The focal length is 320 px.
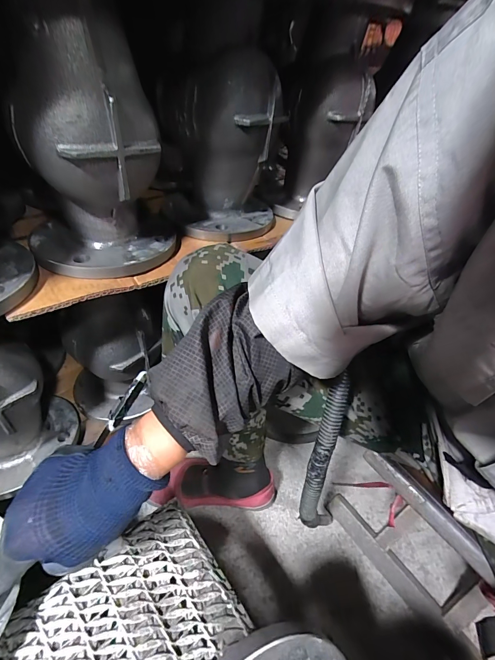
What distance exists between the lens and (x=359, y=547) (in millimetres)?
549

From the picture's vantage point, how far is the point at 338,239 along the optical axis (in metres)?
0.216

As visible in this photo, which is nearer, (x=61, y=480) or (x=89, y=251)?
(x=61, y=480)

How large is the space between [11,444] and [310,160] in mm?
594

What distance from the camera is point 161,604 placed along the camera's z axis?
32.8cm

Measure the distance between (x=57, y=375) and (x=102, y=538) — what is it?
1.422 ft

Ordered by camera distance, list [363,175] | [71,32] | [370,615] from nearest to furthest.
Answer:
[363,175]
[71,32]
[370,615]

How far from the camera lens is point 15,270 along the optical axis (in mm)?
328

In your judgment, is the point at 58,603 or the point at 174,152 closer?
the point at 58,603

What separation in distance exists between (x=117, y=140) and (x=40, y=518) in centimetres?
31.9

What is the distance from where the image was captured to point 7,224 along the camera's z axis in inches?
16.78

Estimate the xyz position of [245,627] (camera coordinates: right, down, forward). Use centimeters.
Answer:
(-0.3, 29.9, 32.0)

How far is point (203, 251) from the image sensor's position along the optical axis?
1.120ft

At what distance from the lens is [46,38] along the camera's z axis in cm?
24.3

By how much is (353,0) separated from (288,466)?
0.699 m

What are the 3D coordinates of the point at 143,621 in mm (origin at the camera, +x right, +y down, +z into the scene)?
(-104, 290, 318)

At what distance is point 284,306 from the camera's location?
23.7cm

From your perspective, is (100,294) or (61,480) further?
(100,294)

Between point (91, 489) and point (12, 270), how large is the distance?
0.233 meters

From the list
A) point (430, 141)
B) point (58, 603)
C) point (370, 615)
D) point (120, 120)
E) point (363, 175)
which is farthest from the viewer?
point (370, 615)

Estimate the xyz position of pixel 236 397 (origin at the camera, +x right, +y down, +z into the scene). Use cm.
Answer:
(-0.9, 5.5, 26.1)

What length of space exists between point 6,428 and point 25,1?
413 millimetres

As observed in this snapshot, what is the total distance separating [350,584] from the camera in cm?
52.1
